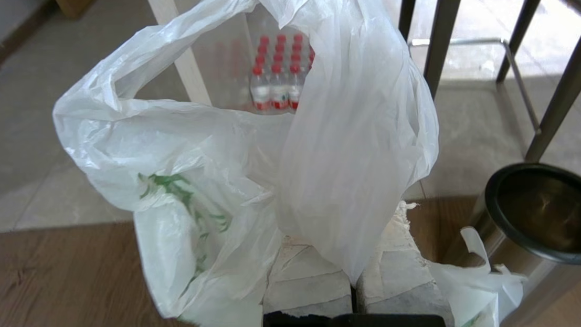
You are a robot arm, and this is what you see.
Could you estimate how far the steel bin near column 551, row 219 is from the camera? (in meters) 0.62 m.
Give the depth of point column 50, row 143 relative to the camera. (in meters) About 1.31 m.
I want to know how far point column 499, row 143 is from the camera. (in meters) That's 1.08 m.
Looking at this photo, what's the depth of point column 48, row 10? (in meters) Roughly 2.11 m from the viewpoint.
